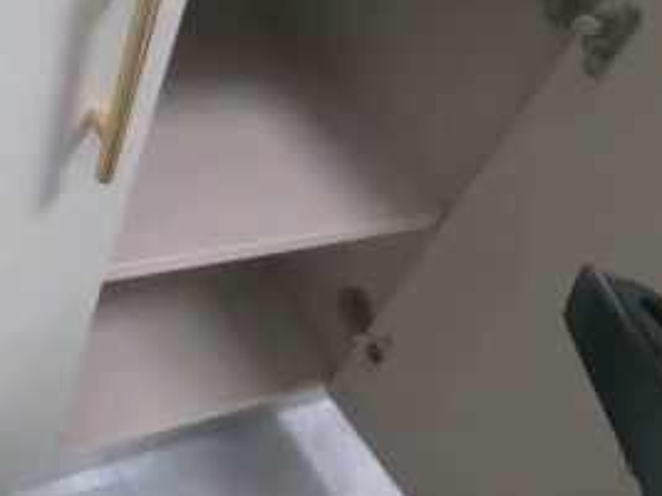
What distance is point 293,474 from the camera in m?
1.03

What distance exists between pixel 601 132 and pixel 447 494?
0.42 m

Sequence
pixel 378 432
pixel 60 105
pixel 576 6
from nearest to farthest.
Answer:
pixel 60 105 < pixel 576 6 < pixel 378 432

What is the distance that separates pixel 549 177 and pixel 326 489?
518 millimetres

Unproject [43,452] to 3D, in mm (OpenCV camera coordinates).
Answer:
(-281, 199, 741)

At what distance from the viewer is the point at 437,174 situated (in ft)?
2.77

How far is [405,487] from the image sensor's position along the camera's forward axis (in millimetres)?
946

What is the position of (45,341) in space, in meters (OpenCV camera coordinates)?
(-0.225, 0.072, 0.605)

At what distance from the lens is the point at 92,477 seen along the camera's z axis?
0.90m

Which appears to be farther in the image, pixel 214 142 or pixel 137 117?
pixel 214 142

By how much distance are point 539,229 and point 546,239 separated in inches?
0.45

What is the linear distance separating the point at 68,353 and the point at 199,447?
0.39m

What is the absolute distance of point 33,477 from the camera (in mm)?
771

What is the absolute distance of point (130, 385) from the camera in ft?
2.84

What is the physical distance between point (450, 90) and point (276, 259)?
34.4cm

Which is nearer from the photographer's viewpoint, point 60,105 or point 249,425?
point 60,105

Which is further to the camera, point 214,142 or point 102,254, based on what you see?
point 214,142

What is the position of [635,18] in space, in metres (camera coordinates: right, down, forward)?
(0.227, -0.172, 0.668)

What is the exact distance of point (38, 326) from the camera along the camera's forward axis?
0.59 metres

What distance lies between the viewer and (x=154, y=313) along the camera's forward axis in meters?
0.94

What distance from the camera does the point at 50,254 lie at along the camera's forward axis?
1.764ft

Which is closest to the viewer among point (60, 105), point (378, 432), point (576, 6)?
point (60, 105)

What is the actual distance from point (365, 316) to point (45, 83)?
57.1 cm
